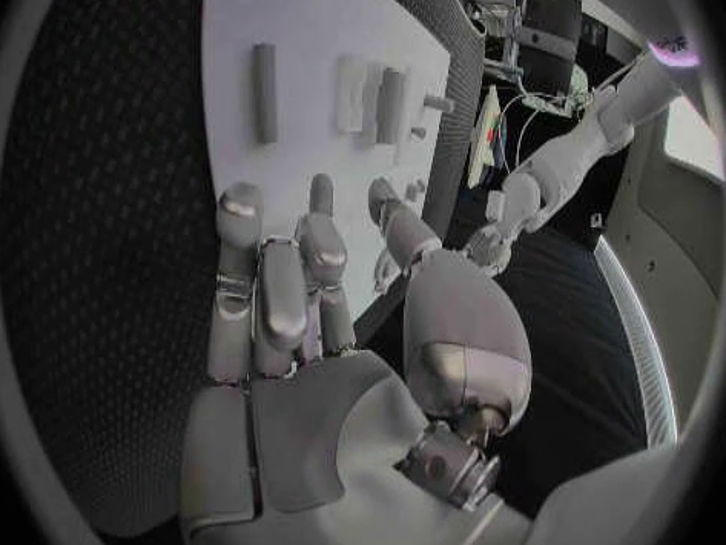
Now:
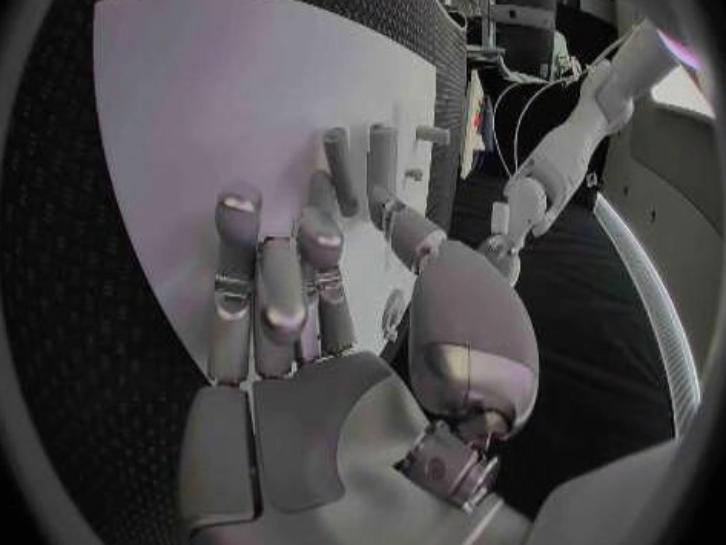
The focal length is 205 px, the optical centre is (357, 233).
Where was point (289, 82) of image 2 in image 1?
[332, 11]
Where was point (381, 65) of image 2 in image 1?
[400, 30]
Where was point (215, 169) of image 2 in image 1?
[273, 42]
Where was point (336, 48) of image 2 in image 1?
[368, 3]
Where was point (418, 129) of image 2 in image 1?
[427, 96]
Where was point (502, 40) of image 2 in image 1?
[523, 64]
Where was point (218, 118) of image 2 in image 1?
[283, 12]
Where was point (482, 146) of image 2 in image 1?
[492, 162]
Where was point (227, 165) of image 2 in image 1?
[282, 43]
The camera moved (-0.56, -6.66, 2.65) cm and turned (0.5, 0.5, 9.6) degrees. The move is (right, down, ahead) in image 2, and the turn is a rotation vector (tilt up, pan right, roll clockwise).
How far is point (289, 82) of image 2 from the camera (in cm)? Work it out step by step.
In image 1: (332, 11)
Lens distortion: too large to triangulate
Depth by eye ≈ 10.2 cm
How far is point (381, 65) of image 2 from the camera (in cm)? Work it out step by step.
In image 1: (400, 30)
Lens distortion: too large to triangulate
Depth by eye ≈ 16.5 cm
